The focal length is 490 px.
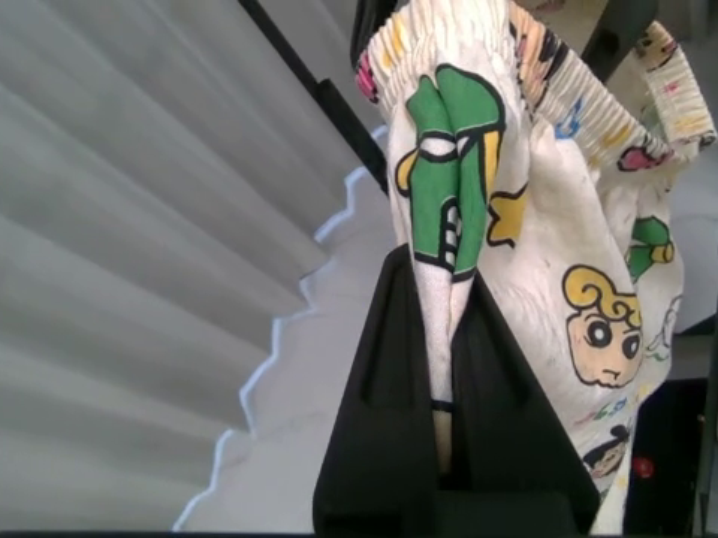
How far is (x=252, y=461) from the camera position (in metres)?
1.396

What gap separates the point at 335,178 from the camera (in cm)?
168.9

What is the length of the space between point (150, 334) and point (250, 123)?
63.3 cm

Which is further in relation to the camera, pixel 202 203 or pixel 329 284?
pixel 329 284

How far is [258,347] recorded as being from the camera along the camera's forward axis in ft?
4.962

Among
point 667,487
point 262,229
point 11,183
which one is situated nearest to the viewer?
point 667,487

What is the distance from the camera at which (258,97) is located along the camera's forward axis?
1392 mm

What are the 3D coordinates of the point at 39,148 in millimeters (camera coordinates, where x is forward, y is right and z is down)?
(1029, -660, -250)

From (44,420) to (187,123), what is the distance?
0.773m

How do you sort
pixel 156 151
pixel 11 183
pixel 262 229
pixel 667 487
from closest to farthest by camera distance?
pixel 667 487, pixel 11 183, pixel 156 151, pixel 262 229

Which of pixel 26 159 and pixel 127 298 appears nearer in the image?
pixel 26 159

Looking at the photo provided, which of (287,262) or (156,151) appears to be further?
(287,262)

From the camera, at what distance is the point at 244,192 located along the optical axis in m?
1.391

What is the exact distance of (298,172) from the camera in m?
1.542

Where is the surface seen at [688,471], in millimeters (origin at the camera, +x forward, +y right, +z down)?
(674, 480, 295)

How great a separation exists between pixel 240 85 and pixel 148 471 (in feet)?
3.499

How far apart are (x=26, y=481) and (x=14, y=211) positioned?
60.2 cm

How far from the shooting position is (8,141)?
989 mm

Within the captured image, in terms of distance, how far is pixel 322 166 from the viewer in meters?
1.627

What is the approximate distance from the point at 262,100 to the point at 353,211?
1.609 ft

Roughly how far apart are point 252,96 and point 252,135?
4.20 inches

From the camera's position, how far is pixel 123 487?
126.6cm

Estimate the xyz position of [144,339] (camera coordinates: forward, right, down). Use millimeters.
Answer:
(1262, -546, 182)
